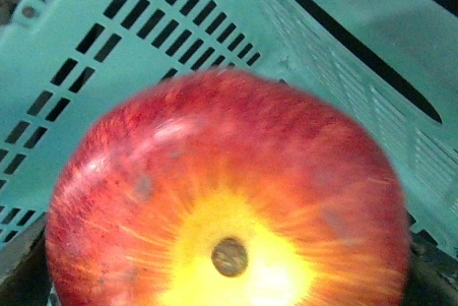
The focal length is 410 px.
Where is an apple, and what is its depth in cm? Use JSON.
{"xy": [226, 231], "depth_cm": 6.9}
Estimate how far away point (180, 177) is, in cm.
6.7
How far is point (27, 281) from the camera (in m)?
0.077
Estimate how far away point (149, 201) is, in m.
0.068
